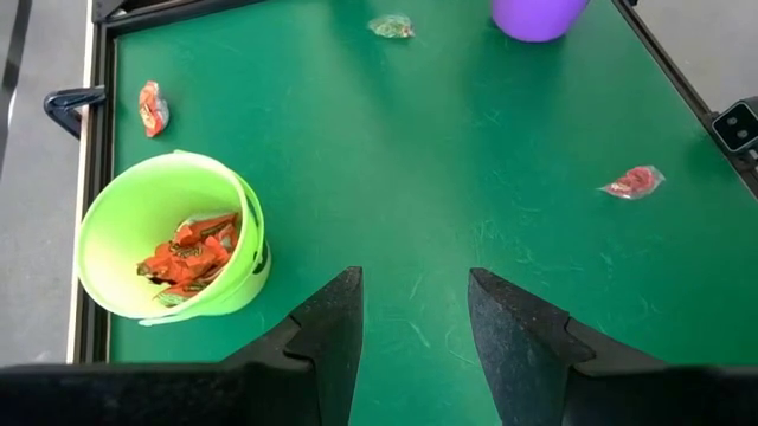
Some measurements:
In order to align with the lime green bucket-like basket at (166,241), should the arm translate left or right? That's left.
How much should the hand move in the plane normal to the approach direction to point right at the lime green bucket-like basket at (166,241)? You'd move 0.240 m to the left and 0.107 m down.
